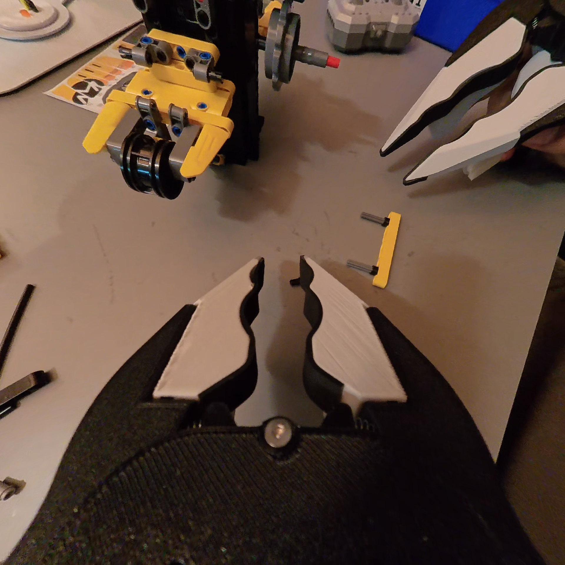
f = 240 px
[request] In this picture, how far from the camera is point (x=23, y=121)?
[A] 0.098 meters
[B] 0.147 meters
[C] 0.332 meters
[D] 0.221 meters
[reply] [D]
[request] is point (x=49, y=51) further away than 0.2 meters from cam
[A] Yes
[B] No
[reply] [A]
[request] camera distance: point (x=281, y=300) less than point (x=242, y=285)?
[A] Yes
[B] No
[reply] [B]
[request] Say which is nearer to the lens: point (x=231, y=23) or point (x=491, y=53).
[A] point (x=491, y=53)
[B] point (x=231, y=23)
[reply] [B]
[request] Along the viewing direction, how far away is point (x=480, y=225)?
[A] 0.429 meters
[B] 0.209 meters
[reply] [B]
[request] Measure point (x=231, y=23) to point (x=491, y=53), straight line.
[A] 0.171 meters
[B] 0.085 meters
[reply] [A]
